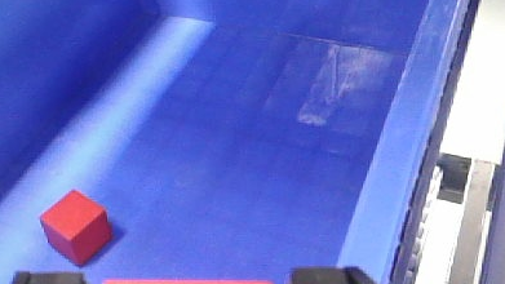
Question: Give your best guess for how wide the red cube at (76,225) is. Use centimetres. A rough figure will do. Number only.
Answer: 5

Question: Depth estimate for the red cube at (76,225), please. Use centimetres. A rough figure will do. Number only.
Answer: 46

